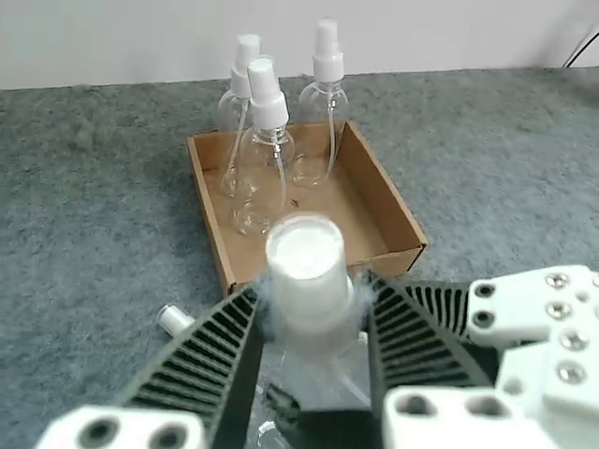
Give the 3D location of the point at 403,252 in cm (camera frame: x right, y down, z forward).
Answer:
(7.8, 2.1, 31.2)

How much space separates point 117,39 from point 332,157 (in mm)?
241

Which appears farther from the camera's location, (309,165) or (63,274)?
(309,165)

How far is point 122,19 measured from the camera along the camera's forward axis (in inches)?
15.84

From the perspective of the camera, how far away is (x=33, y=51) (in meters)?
0.404

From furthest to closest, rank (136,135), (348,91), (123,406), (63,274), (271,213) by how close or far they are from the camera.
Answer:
(348,91) → (136,135) → (271,213) → (63,274) → (123,406)

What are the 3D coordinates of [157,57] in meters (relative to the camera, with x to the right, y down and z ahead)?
(-0.146, -0.172, 0.438)

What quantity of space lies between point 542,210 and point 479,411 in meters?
0.372

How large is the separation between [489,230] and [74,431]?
14.26 inches

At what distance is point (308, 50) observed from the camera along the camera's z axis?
475 millimetres

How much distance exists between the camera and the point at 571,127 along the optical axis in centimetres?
47.8

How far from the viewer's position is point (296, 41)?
46.3cm

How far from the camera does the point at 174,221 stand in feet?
1.094

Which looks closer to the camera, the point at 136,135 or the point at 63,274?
the point at 63,274

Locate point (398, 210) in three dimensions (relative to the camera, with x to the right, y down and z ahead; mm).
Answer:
(81, -12, 345)

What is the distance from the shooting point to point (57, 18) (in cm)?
38.7

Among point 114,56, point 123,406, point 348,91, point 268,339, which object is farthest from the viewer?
point 348,91

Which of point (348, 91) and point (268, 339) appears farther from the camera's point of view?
point (348, 91)

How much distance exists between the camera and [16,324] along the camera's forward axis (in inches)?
10.65

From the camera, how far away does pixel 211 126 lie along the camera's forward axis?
40.7cm

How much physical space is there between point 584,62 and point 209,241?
58.6 centimetres

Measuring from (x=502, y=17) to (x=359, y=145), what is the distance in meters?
0.279
